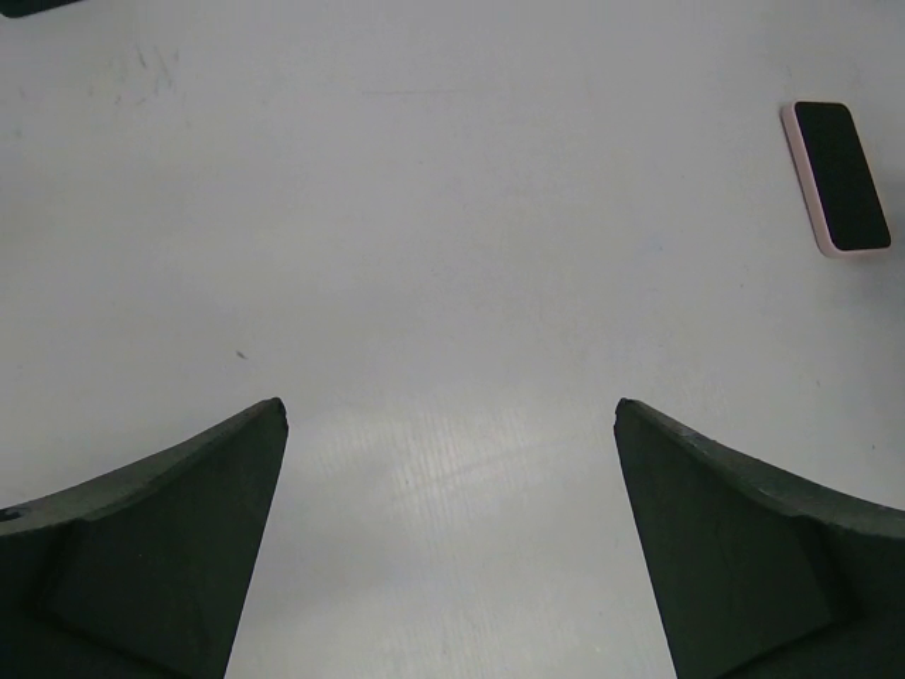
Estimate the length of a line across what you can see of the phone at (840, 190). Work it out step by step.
True size ≈ 14.6 cm
Edges: (815, 103), (858, 254)
Size in the image = sqrt((858 - 815)^2 + (254 - 103)^2) = 157 px
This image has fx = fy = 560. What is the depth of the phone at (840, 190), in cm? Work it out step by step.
Distance = focal length * true size / size in the image = 560 * 14.6 / 157 = 52.1 cm
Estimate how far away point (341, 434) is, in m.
0.337
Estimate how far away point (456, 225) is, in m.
0.389
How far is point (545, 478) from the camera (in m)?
0.365
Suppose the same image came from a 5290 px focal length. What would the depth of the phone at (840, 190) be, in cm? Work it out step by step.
Distance = focal length * true size / size in the image = 5290 * 14.6 / 157 = 491.9 cm
